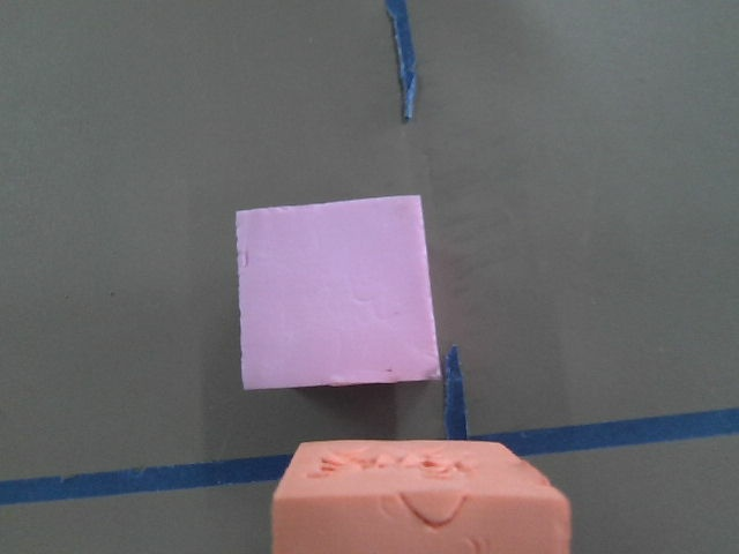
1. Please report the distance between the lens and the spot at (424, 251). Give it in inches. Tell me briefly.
The range from the camera to the spot at (424, 251) is 6.6in.
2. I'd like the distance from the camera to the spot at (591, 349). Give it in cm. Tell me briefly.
The distance between the lens and the spot at (591, 349) is 21.6cm.
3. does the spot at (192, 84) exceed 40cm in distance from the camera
No.
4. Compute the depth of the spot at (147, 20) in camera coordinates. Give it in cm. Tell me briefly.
Seen from the camera, the spot at (147, 20) lies at a depth of 25.6cm.
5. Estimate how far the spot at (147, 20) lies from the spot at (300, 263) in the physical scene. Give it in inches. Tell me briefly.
The 3D distance between the spot at (300, 263) and the spot at (147, 20) comes to 6.7in.
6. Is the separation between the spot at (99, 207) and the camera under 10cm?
No.
